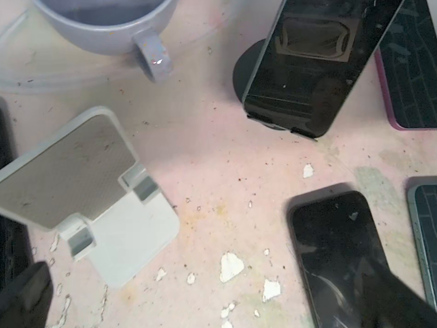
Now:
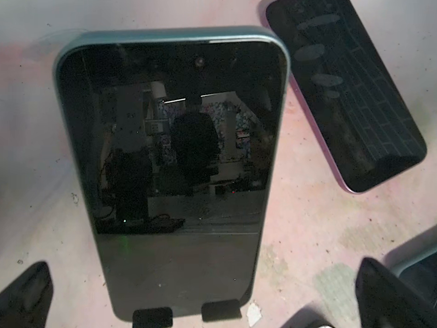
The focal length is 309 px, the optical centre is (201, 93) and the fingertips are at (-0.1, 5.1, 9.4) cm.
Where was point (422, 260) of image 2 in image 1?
out of view
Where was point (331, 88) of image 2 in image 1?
[401, 56]
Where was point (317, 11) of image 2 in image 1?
[405, 5]
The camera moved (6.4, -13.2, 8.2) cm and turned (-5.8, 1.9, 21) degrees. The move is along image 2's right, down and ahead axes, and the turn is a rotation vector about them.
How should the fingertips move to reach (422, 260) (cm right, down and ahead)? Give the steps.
Match in image 1: out of view, so can't triangulate
Depth ~ 20.5 cm
Right of the camera ~ 14.7 cm
Down from the camera ~ 10.2 cm
From the fingertips = (right, down, depth) - fingertips = (14.7, 10.2, 20.5) - (-0.1, 5.1, 9.4) = (14.8, 5.1, 11.1) cm
If I closed now, would that point be between the fingertips? no
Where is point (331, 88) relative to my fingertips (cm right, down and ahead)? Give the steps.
Match in image 1: (401, 56)
Lens distortion: small
Corrected for the turn = (401, 56) rotated by (5.8, -1.9, -21) degrees = (360, -43)
Shift in y = -43 - 88 = -131 px
Pixels from centre = -43 - 93 = -136 px
Depth = (focal length * move down - pixels from centre * move ahead) / shift = (309 * (-13.2) - (-136) * 8.2) / (-131) = (-4078.8 - (-1115.2)) / (-131) = -2963.6 / (-131) = 22.6 cm
Right of the camera = (x - centre x) * depth / focal length = (331 - 201) * 22.6 / 309 = 9.5 cm
Down from the camera = (y - centre y) * depth / focal length = (88 - 93) * 22.6 / 309 = -0.4 cm
From the fingertips = (right, down, depth) - fingertips = (9.5, -0.4, 22.6) - (-0.1, 5.1, 9.4) = (9.6, -5.5, 13.2) cm
If I closed now, would that point be between the fingertips? no
